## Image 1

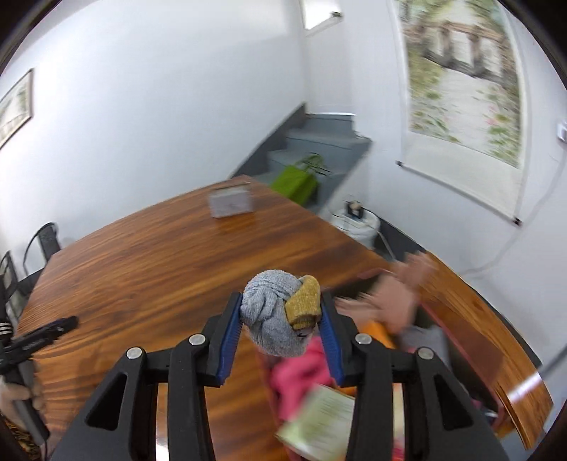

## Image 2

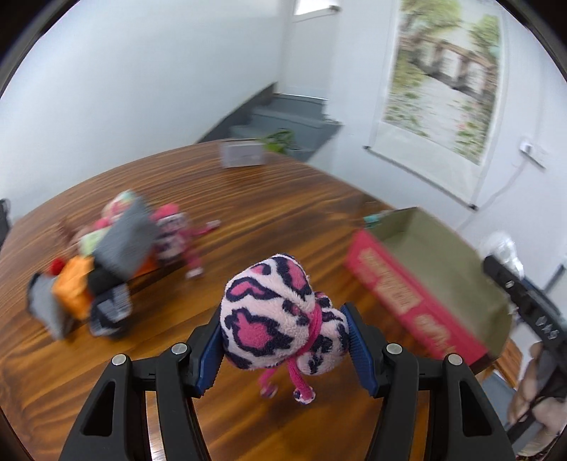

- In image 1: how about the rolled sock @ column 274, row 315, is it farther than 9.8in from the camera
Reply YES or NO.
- NO
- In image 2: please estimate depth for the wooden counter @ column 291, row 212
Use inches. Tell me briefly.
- Roughly 14.8in.
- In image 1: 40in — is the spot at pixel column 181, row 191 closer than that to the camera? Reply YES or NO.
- NO
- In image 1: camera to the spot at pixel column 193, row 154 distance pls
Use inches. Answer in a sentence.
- That's 66.8in.
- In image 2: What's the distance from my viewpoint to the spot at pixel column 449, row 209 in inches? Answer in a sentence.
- I'd estimate 37.3in.
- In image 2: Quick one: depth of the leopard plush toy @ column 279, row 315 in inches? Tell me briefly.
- Around 3.2in.
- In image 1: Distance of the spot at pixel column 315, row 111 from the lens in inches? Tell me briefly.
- Estimated at 70.2in.
